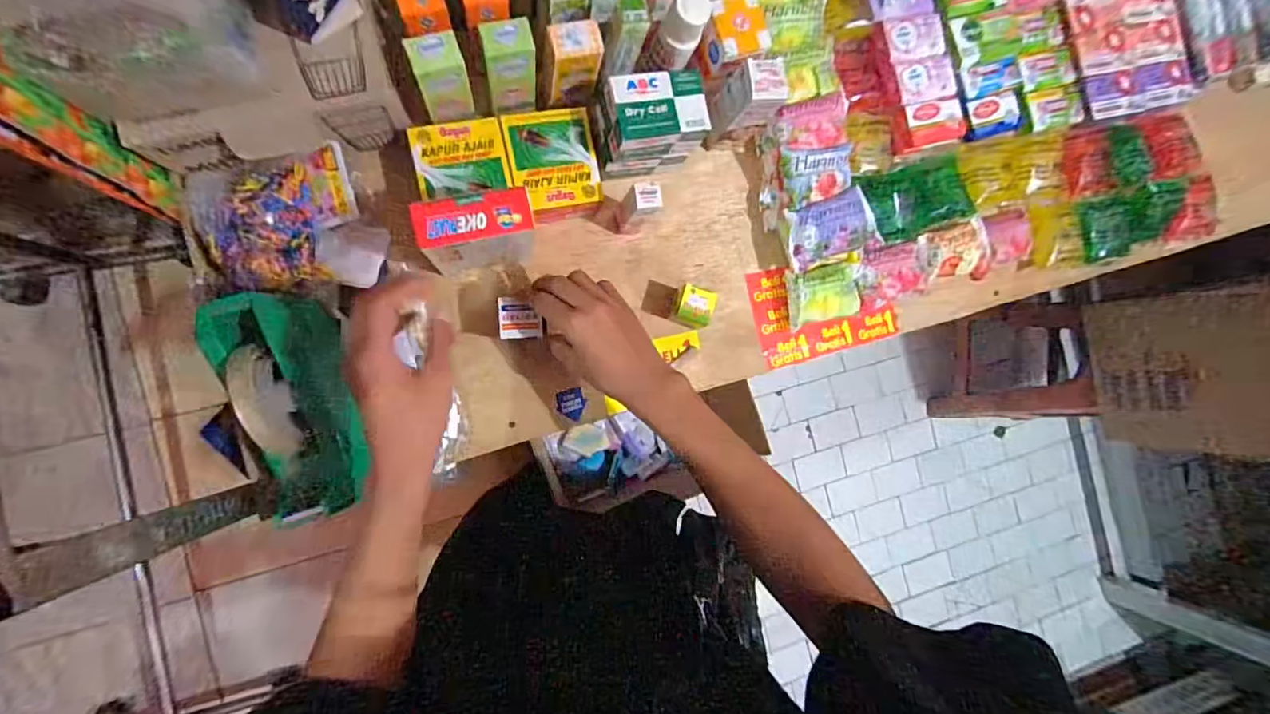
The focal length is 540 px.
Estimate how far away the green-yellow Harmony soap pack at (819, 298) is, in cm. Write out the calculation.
Edge pixels: (787, 303), (859, 286)
Actual span ~ 8.4 cm
Apparent span = sqrt((859 - 787)**2 + (303 - 286)**2) = 74 px
Depth = focal length * actual span / apparent span = 540 * 8.4 / 74 = 61.3 cm
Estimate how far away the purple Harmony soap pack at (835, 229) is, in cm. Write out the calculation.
Edge pixels: (784, 244), (872, 212)
Actual span ~ 10.5 cm
Apparent span = sqrt((872 - 784)**2 + (244 - 212)**2) = 94 px
Depth = focal length * actual span / apparent span = 540 * 10.5 / 94 = 60.3 cm
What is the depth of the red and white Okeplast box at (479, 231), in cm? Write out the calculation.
Edge pixels: (415, 240), (534, 223)
Actual span ~ 11.2 cm
Apparent span = sqrt((534 - 415)**2 + (240 - 223)**2) = 120 px
Depth = focal length * actual span / apparent span = 540 * 11.2 / 120 = 50.4 cm
